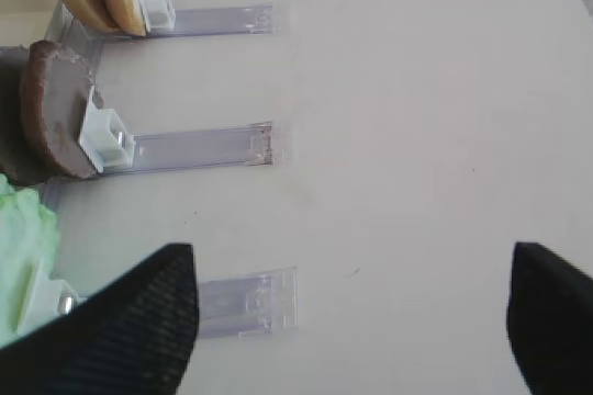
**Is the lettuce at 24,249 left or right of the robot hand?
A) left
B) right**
A) left

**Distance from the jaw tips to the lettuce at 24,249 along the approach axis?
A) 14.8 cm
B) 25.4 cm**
A) 14.8 cm

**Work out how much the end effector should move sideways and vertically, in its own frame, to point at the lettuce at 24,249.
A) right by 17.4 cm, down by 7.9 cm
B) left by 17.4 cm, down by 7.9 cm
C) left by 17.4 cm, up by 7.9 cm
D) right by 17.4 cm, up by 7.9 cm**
B) left by 17.4 cm, down by 7.9 cm

